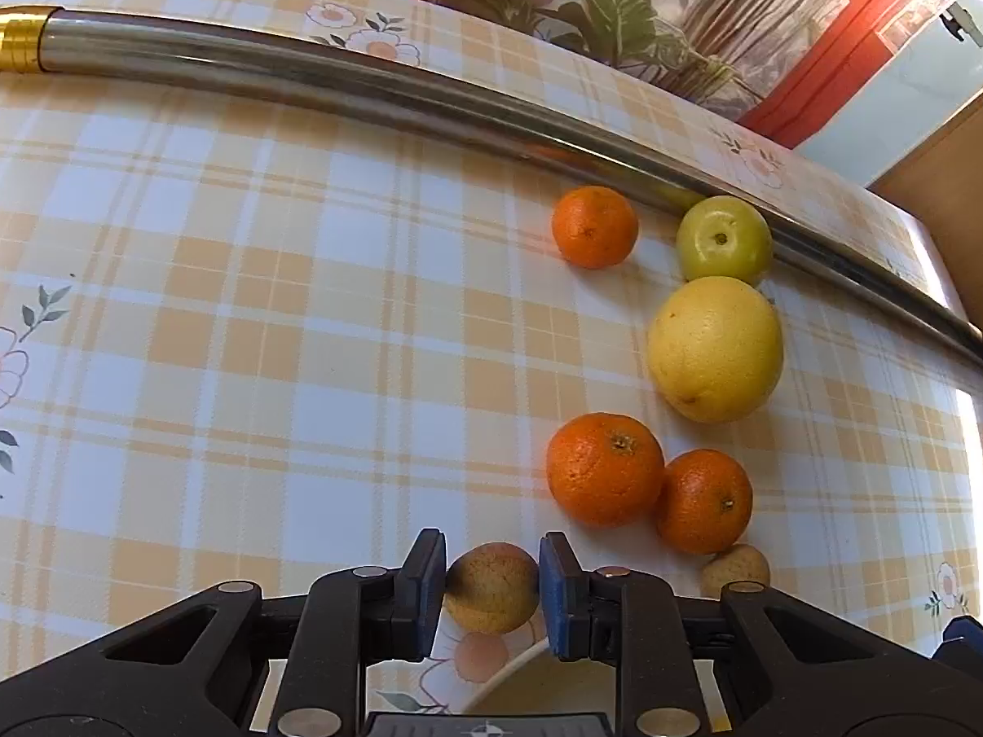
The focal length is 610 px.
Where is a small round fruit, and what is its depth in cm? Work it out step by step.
Pixel: (601, 461)
Opposite edges: (546, 470), (663, 470)
Size in the image = 663 - 546 = 117 px
Real size ≈ 3.8 cm
Depth = focal length × real size / size in the image = 610 × 3.8 / 117 = 19.8 cm
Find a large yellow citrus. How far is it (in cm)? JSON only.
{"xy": [714, 336], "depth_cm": 20.5}
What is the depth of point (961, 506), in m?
0.326
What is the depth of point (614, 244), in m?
0.238
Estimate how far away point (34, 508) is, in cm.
13.5
